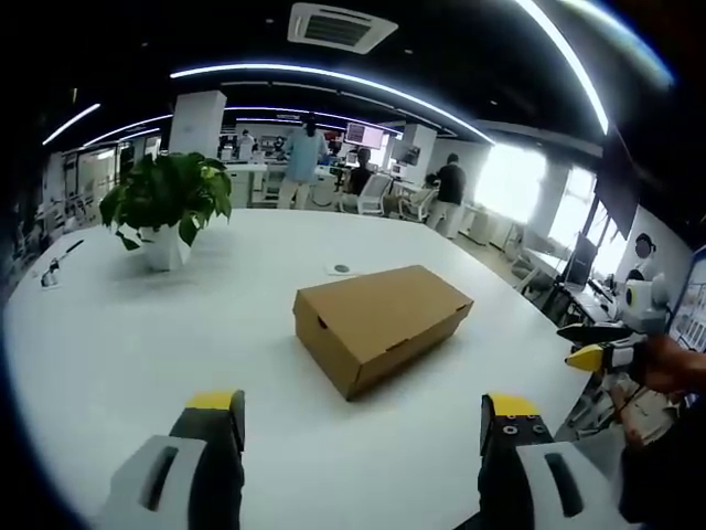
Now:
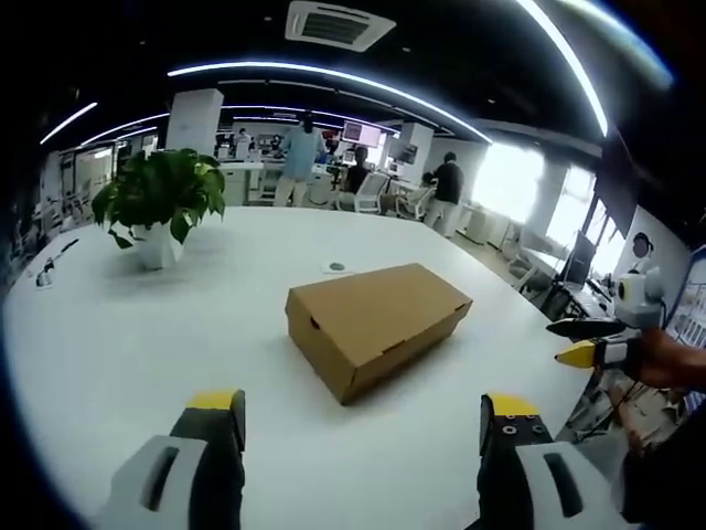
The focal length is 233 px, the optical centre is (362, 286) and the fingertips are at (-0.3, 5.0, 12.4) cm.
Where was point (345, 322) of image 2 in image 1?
[351, 322]
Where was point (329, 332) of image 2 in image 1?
[336, 331]
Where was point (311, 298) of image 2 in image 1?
[318, 299]
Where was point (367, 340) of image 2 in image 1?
[372, 339]
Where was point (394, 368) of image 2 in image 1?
[396, 366]
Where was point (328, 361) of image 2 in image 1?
[334, 359]
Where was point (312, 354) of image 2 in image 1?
[319, 354]
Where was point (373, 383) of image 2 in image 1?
[377, 380]
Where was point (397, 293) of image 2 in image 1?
[400, 294]
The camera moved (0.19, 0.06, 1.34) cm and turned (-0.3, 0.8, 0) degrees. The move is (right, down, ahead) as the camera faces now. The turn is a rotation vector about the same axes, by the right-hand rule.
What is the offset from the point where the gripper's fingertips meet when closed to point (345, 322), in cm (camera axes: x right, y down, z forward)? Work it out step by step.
Match in image 1: (351, 322)
Lens distortion: small
Corrected for the turn = (351, 322) rotated by (0.3, -0.8, 0) degrees = (348, 321)
Disparity in x = 348 - 345 = 3 px, too small to triangulate
Depth: about 28.5 cm
Right of the camera: about -2.1 cm
Down from the camera: about 4.6 cm
Offset = (right, down, depth) - fingertips = (-2.1, 4.6, 28.5) - (-0.3, 5.0, 12.4) = (-1.8, -0.4, 16.1) cm
Between the fingers? no
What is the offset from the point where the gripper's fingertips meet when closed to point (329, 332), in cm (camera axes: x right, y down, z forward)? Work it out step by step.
Match in image 1: (336, 331)
Lens distortion: small
Corrected for the turn = (336, 331) rotated by (0.3, -0.8, 0) degrees = (333, 330)
Disparity in x = 333 - 329 = 4 px, too small to triangulate
Depth: about 26.3 cm
Right of the camera: about -3.9 cm
Down from the camera: about 5.4 cm
Offset = (right, down, depth) - fingertips = (-3.9, 5.4, 26.3) - (-0.3, 5.0, 12.4) = (-3.6, 0.4, 13.9) cm
Between the fingers? no
